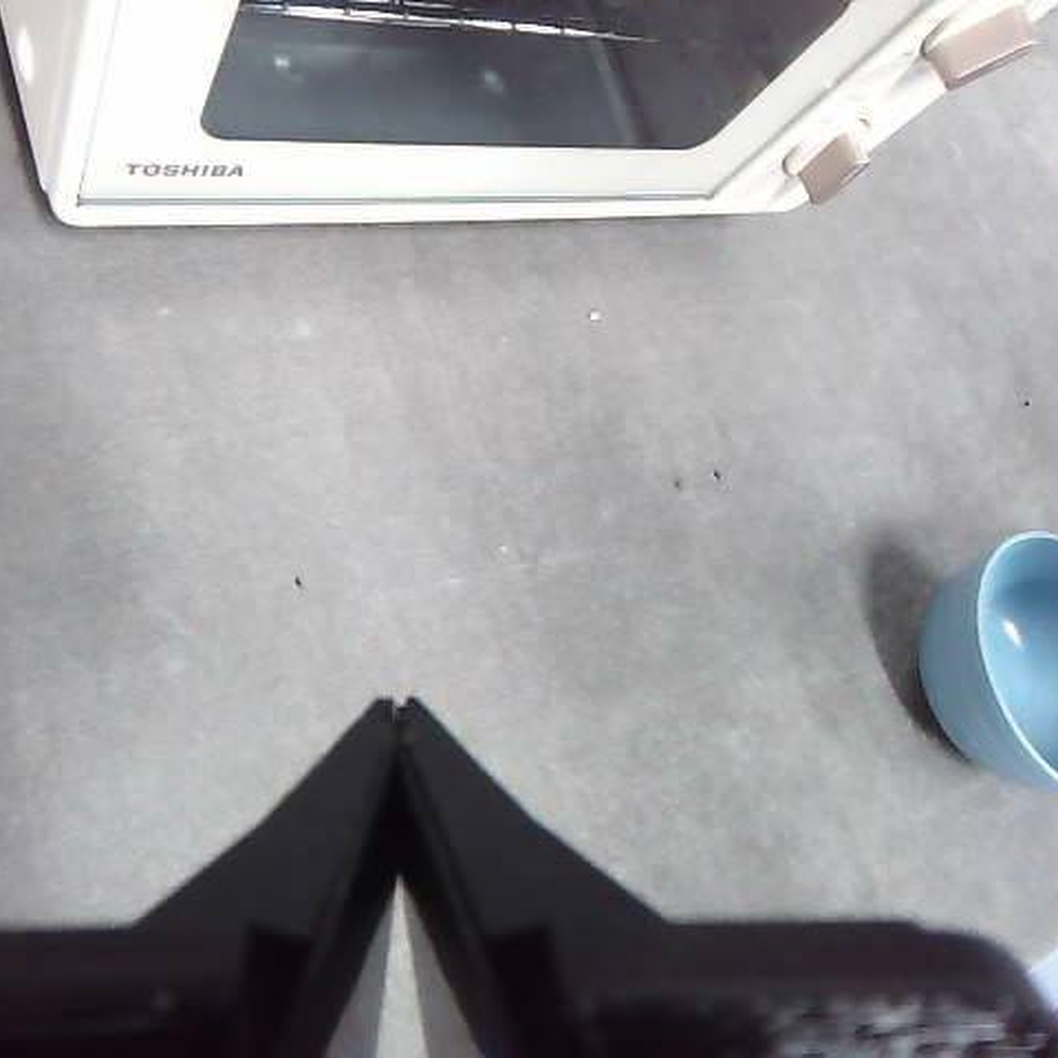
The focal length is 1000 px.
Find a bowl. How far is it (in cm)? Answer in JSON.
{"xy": [1019, 662], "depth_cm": 49.1}
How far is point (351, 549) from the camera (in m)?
0.382
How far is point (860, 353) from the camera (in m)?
0.537
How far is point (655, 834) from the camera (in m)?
0.398
